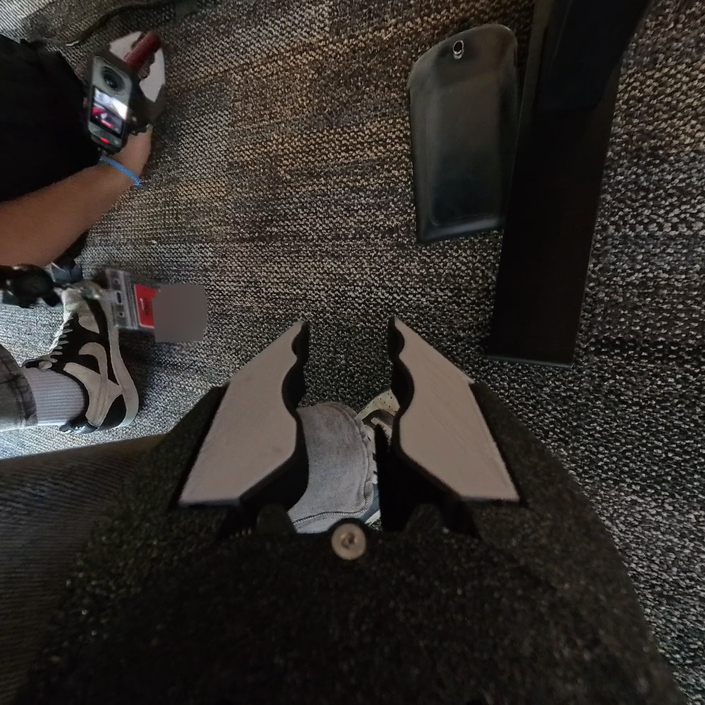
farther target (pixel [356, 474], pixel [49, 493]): pixel [356, 474]
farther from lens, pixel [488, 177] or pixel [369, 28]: pixel [369, 28]
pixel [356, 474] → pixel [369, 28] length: 53.0 centimetres
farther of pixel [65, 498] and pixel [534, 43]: pixel [534, 43]
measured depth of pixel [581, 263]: 27.8 centimetres
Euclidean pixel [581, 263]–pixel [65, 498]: 42.7 centimetres
